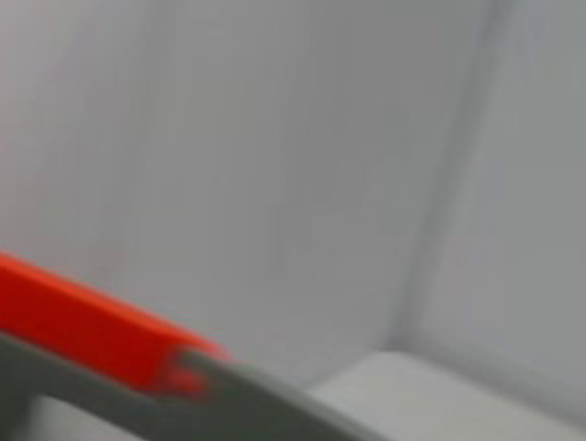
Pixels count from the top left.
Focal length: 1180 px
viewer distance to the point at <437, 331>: 36.0 inches.
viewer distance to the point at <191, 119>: 23.0 inches.
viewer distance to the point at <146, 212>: 22.9 inches.
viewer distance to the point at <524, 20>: 33.2 inches.
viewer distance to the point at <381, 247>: 33.1 inches.
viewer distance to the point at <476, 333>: 35.4 inches.
